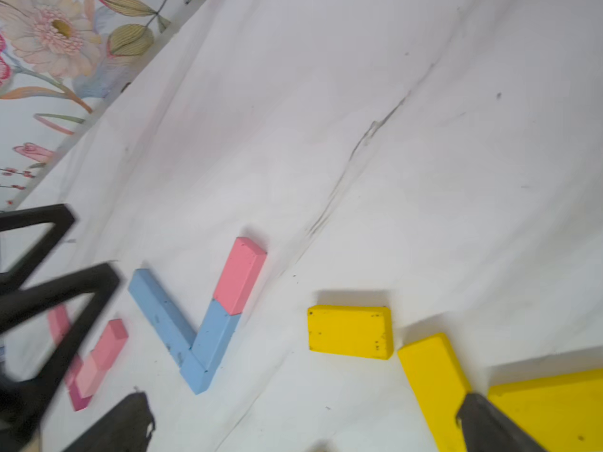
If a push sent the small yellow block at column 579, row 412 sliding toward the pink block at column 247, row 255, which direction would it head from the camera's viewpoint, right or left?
left
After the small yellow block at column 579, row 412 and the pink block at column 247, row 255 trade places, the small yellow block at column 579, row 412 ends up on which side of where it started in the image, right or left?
left
